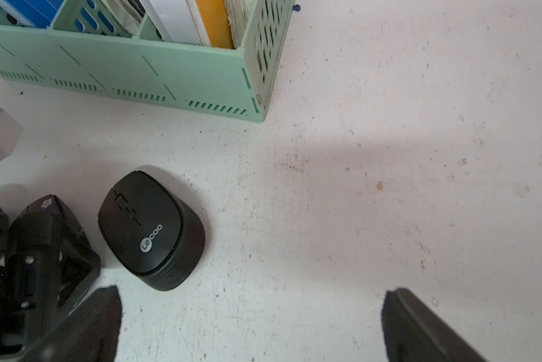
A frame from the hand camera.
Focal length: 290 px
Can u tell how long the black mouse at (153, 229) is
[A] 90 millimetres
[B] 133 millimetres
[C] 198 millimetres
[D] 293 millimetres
A
